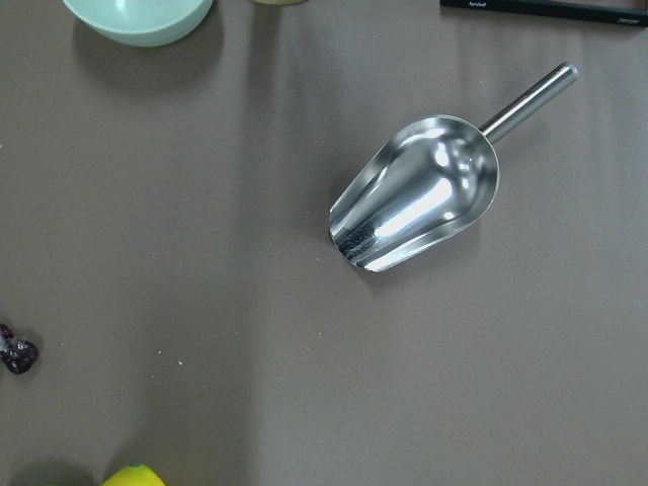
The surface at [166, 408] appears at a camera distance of 0.382 m.
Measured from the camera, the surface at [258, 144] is 0.419 m away.
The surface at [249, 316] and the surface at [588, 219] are 0.313 m apart.
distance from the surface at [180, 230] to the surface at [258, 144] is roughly 0.102 m
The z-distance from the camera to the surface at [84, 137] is 0.414 m.
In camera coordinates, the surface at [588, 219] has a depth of 0.420 m.
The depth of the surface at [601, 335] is 0.405 m.
